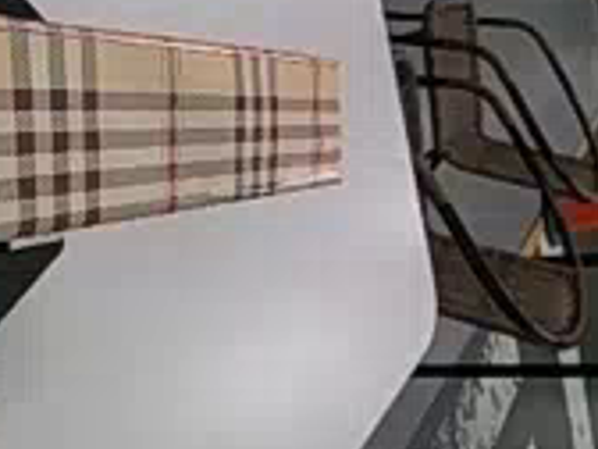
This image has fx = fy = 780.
Point [404, 301] appears at a camera distance of five hundred forty-nine millimetres.
In this image, the depth of point [80, 290] is roughly three hundred two millimetres.
In camera coordinates, point [286, 311] has a depth of four hundred twenty millimetres.
The real-world distance between point [404, 301] and point [211, 372] is approximately two hundred nineteen millimetres.
